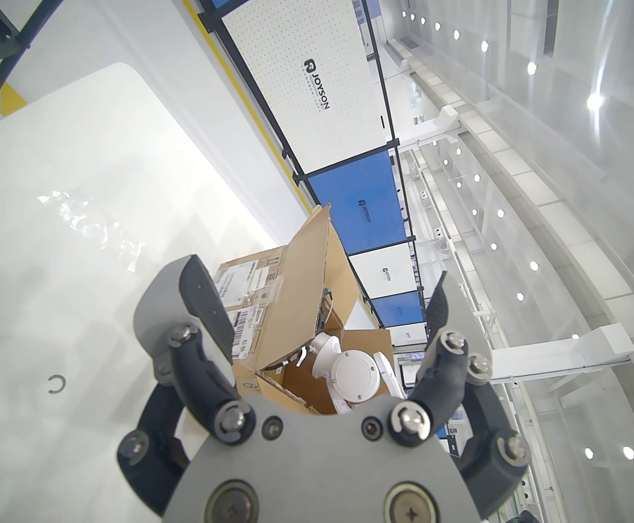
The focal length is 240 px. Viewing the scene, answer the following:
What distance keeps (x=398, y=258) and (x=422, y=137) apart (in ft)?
13.389

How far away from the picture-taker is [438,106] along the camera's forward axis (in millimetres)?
6424

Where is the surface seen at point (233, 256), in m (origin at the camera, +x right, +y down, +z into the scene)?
(-0.203, -0.010, 0.526)

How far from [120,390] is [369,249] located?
338.3cm

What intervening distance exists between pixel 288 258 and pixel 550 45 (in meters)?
6.346

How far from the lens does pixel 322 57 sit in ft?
6.058

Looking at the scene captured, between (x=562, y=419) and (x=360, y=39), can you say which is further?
(x=562, y=419)

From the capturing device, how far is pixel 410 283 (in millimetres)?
4104

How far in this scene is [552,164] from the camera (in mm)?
4367

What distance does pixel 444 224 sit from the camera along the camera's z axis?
656.5cm

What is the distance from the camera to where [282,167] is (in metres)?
2.422

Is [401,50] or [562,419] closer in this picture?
[562,419]

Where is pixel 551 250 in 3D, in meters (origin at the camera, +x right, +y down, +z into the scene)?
(4.609, -0.221, 4.566)

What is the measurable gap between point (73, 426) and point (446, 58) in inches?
360.25

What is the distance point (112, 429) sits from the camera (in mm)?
255

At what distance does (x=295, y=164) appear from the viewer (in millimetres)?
2545

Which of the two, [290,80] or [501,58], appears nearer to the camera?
[290,80]
